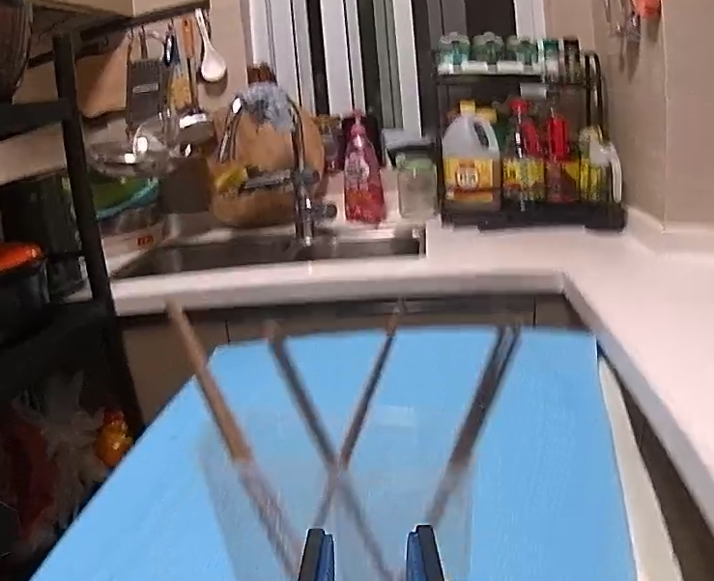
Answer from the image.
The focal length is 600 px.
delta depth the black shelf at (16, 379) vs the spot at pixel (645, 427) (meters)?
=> 0.16 metres, approximately.
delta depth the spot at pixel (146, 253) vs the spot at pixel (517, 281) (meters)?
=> 0.47 metres, approximately.
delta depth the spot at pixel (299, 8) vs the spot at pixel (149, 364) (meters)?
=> 0.43 metres, approximately.
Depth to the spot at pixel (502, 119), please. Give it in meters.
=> Close to 1.32 metres.
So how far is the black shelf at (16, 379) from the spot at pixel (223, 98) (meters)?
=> Looks like 0.98 metres.
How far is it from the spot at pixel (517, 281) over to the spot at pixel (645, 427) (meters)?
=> Just about 0.42 metres.
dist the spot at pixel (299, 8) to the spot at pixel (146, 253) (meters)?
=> Just about 0.78 metres.
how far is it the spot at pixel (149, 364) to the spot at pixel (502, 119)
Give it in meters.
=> Somewhere around 0.94 metres.
